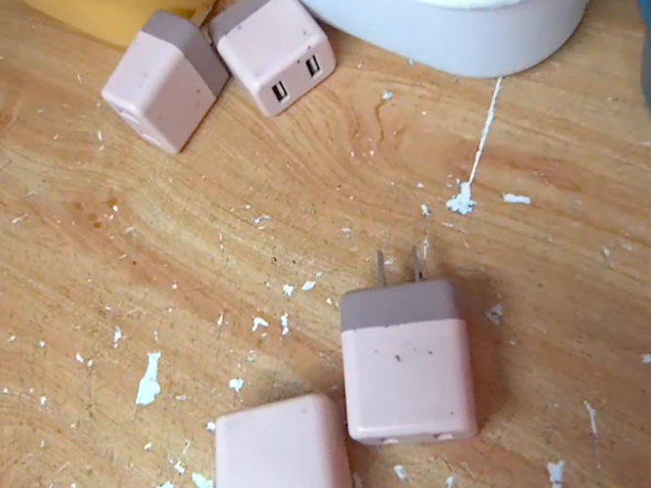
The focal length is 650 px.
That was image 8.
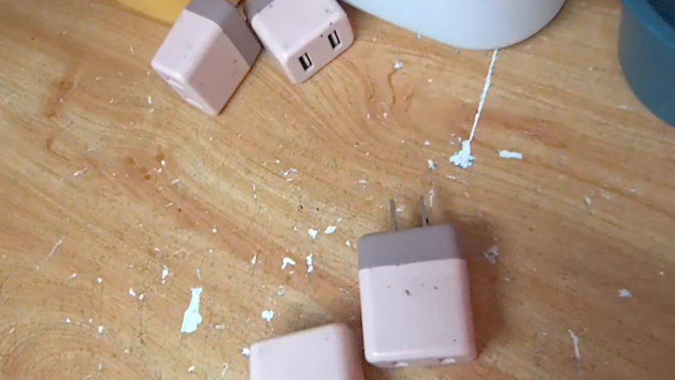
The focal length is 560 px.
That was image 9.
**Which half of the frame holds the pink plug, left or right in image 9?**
left

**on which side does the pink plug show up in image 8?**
left

